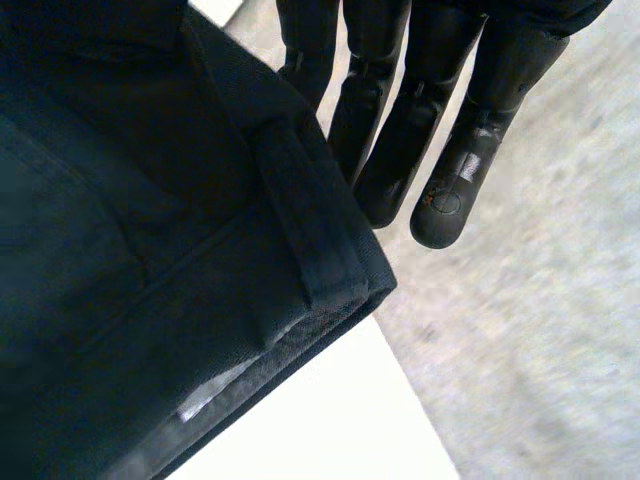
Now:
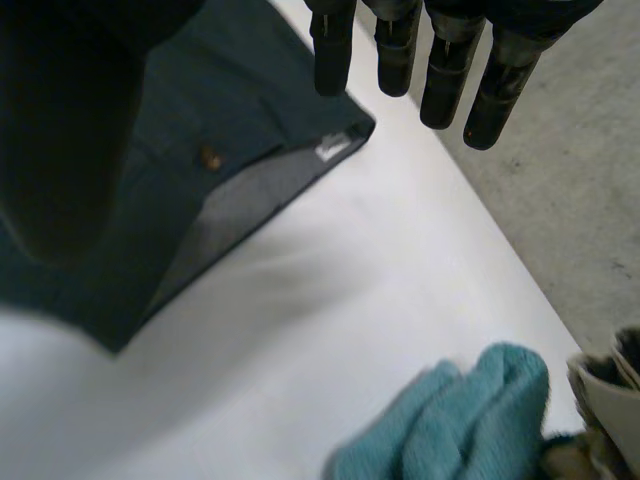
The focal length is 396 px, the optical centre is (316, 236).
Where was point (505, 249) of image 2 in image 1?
[417, 424]
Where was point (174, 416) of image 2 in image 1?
out of view
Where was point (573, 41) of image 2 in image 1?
[477, 228]
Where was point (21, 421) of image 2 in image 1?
out of view
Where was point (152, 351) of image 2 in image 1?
out of view
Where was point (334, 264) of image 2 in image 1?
out of view
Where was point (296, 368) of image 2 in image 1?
out of view
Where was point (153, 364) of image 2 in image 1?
out of view
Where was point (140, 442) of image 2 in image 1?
out of view
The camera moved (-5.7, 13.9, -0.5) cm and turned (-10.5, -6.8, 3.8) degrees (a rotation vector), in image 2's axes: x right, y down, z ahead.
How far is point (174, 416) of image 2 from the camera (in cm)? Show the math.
Match in image 1: out of view, so can't triangulate
Estimated depth ≈ 19.3 cm
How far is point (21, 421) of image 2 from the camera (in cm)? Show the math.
Match in image 1: out of view, so can't triangulate
Estimated depth ≈ 16.0 cm
